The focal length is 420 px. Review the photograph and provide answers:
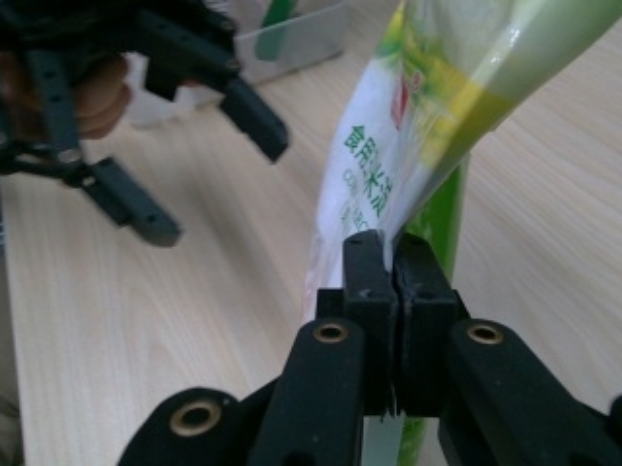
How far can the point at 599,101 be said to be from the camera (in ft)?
1.045

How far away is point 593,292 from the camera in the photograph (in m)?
0.222

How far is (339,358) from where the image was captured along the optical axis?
0.065 meters

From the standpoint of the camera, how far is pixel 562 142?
0.296 meters

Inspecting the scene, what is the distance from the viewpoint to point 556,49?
6.4cm

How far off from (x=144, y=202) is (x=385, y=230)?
0.106 meters

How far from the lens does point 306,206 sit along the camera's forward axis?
29.0cm

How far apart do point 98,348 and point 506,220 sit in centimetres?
25.4

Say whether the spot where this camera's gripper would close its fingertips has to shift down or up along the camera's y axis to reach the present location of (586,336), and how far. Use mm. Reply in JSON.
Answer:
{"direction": "down", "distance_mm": 45}

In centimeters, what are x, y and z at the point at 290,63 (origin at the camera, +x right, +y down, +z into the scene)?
(-1.8, -15.4, 38.3)

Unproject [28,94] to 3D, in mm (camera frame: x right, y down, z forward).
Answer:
(-114, -56, 178)

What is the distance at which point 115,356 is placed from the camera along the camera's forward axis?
0.239 metres

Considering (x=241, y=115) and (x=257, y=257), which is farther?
(x=257, y=257)

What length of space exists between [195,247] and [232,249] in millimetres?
25

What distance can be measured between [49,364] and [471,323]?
0.246 metres

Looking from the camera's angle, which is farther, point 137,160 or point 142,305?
point 137,160

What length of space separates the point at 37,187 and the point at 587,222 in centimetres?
39.0

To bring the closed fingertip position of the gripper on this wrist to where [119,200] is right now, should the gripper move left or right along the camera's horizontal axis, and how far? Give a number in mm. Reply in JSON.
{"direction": "left", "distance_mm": 89}

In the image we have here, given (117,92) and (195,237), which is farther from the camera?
(195,237)

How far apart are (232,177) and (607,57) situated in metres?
0.342

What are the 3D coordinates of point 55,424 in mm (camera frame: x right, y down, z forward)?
(-128, 96, 219)

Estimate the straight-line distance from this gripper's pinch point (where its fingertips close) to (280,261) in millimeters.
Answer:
157

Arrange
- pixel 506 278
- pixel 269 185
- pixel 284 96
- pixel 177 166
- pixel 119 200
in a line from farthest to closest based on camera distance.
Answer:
pixel 284 96, pixel 177 166, pixel 269 185, pixel 506 278, pixel 119 200

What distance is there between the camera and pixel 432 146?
0.080 meters

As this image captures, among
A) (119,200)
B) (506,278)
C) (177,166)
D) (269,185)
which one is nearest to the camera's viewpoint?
(119,200)

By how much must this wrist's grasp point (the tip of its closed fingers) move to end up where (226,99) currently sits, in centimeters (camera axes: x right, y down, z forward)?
(-5.8, -7.4, 9.9)

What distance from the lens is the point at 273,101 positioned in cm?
37.0
